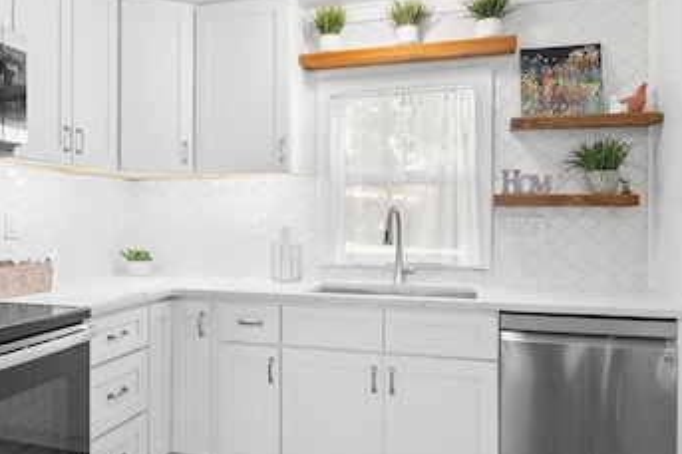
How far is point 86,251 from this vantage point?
10.6 feet

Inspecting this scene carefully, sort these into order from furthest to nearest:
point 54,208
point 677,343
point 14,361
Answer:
point 54,208 > point 677,343 > point 14,361

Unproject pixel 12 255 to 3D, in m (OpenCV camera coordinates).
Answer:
(-1.50, 0.13, 2.71)

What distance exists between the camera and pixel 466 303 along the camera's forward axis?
8.65 feet

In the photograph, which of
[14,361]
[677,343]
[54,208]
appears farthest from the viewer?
[54,208]

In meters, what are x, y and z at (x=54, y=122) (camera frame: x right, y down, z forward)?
(-1.24, -0.45, 2.59)

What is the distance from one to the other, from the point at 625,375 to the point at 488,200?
3.58 feet

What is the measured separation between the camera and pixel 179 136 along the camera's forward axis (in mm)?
3205

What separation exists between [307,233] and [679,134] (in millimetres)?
1807

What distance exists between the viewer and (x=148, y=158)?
10.3 feet

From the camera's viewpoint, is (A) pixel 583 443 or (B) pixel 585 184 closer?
(A) pixel 583 443

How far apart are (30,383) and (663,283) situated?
8.50 ft

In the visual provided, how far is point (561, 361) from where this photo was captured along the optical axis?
2.56m

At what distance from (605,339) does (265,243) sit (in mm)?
1787

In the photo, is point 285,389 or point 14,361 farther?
point 285,389

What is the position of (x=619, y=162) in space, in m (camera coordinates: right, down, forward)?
(1.27, -0.30, 3.02)

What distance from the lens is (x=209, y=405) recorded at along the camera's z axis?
2913mm

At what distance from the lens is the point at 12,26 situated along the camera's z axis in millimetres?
2322

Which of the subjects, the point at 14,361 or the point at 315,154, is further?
the point at 315,154

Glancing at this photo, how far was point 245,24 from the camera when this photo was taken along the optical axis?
3213 millimetres

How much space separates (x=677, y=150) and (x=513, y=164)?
74 cm

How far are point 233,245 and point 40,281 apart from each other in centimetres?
117

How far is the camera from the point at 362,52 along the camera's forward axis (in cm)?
322
